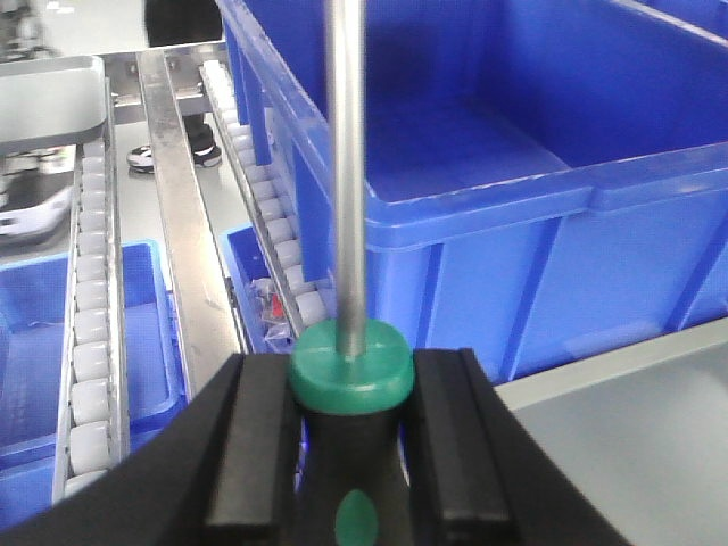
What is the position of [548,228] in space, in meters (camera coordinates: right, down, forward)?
(0.103, -0.010, 0.295)

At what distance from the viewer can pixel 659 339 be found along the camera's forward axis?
0.399 metres

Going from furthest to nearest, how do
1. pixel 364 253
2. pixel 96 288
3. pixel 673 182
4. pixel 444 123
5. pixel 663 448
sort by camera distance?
pixel 444 123 → pixel 96 288 → pixel 663 448 → pixel 673 182 → pixel 364 253

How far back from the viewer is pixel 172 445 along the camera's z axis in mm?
81

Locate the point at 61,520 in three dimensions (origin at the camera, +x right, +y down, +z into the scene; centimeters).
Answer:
(-3.3, 3.1, 6.4)

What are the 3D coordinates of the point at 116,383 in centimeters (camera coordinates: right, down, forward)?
(-17.1, 10.0, 40.9)

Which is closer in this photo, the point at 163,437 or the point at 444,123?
the point at 163,437

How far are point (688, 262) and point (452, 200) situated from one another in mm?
208

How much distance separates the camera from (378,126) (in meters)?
0.683

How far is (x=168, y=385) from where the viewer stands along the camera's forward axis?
0.993m

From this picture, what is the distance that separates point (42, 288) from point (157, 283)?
230mm

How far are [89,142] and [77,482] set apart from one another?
0.467 m

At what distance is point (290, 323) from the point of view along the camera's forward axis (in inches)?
18.87

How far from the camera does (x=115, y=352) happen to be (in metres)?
0.434

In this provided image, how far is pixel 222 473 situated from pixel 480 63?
736mm

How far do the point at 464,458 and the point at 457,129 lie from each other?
637 millimetres

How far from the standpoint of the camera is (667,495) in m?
0.324

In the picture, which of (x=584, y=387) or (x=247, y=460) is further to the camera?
(x=584, y=387)

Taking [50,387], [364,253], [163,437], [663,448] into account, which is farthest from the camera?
[50,387]

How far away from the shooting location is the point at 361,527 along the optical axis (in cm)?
10.8

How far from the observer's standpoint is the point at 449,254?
28.7 centimetres

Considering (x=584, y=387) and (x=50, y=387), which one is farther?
(x=50, y=387)

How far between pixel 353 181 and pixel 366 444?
48 millimetres
